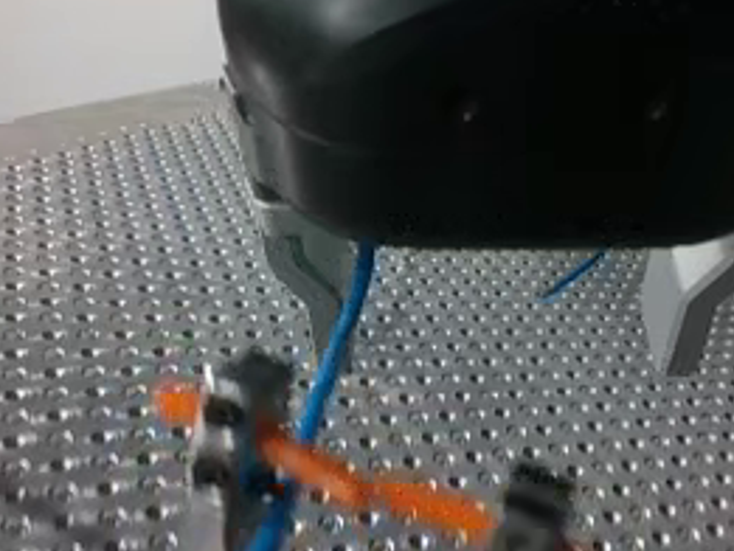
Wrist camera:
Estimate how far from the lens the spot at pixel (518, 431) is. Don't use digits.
Thirty-seven centimetres.
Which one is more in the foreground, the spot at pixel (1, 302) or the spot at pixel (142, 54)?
The spot at pixel (1, 302).
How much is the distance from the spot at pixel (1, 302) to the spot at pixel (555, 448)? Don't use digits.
Twenty-five centimetres.
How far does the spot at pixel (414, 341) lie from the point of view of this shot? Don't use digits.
Forty-three centimetres.
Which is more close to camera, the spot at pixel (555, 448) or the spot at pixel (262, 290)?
The spot at pixel (555, 448).
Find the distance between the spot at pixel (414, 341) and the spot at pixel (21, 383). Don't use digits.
Eighteen centimetres.
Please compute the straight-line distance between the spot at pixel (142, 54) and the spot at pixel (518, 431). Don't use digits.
One hundred twenty-one centimetres.
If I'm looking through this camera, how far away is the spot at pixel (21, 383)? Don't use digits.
Thirty-four centimetres.
